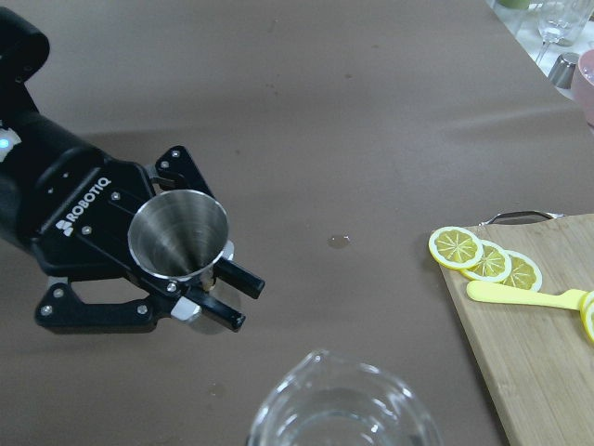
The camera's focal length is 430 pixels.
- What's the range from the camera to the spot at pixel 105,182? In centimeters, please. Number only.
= 26.2
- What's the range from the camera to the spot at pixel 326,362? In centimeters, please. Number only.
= 41.9
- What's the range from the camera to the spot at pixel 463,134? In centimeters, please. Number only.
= 63.9
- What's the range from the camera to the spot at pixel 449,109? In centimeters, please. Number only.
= 67.7
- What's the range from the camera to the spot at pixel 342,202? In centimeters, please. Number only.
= 55.2
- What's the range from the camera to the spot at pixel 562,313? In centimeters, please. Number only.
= 44.1
